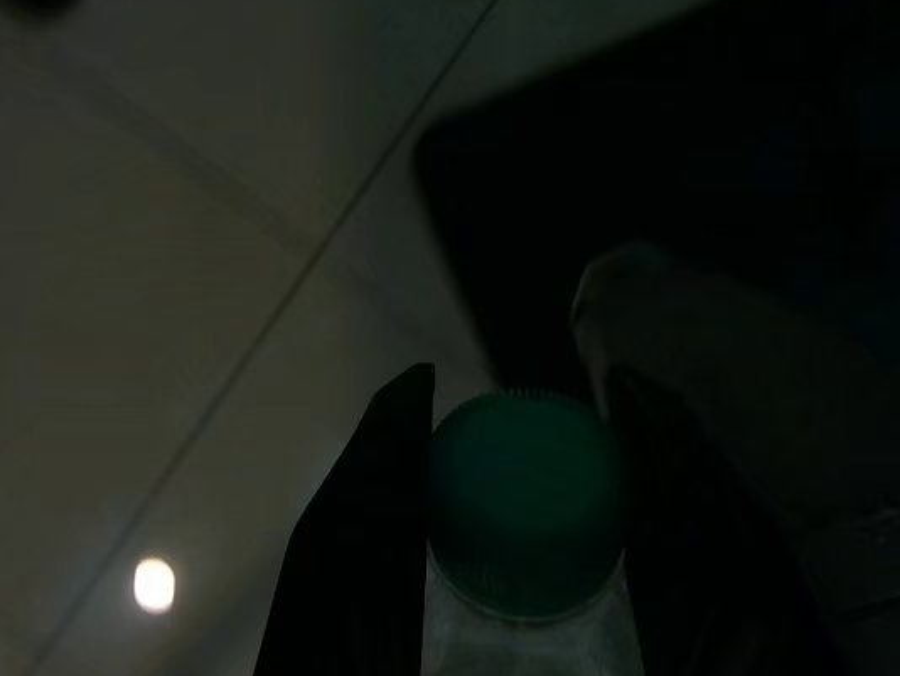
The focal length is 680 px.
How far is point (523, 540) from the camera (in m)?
0.083
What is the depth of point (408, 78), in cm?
53.9
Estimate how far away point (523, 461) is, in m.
0.088
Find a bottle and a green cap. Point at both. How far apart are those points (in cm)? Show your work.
Bottle: at (551, 469), depth ≈ 8.6 cm
Green cap: at (526, 516), depth ≈ 8.3 cm
Difference in the image plane ≈ 0.6 cm
Depth difference = 8.6 - 8.3 = 0.3 cm
Total distance = sqrt(difference in the image plane^2 + depth difference^2) = sqrt(0.6^2 + 0.3^2) = 0.7 cm
